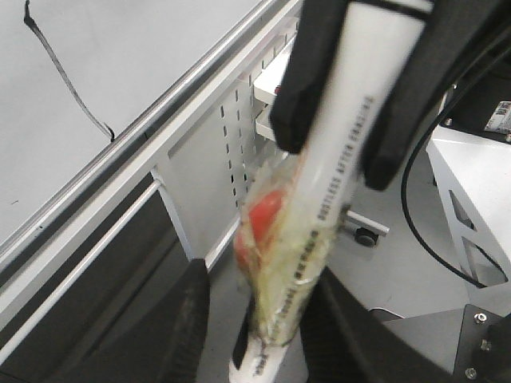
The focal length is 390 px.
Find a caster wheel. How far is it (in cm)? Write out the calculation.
Location: (364, 235)
Edge pixels: (355, 232), (376, 243)
Apparent span = sqrt((376 - 355)^2 + (243 - 232)^2) = 24 px
Real span ≈ 7.1 cm
Distance from the camera = focal length * real span / apparent span = 390 * 7.1 / 24 = 115.4 cm
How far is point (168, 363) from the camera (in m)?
0.074
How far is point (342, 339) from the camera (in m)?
0.081
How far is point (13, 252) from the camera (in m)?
0.334
